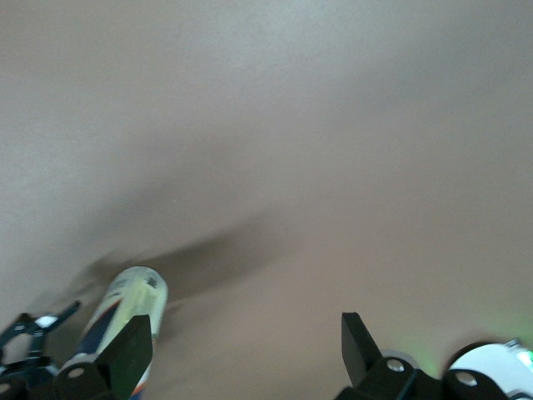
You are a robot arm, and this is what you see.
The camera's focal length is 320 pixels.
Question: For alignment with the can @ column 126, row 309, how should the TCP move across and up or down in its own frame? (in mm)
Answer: Left 145 mm and down 82 mm

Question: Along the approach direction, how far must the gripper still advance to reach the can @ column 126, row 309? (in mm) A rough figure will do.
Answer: 185 mm

